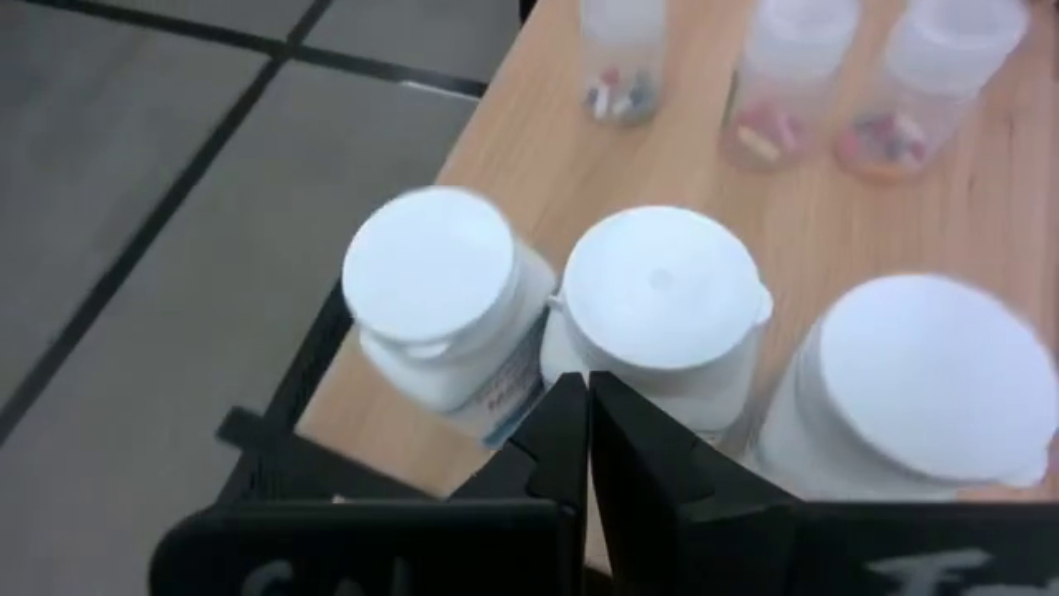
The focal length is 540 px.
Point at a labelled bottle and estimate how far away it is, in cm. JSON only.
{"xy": [953, 35], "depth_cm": 16.1}
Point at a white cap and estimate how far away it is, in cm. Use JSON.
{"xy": [667, 298], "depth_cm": 10.2}
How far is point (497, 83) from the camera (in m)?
0.248
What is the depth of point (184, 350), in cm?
130.9
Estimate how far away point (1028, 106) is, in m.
0.216
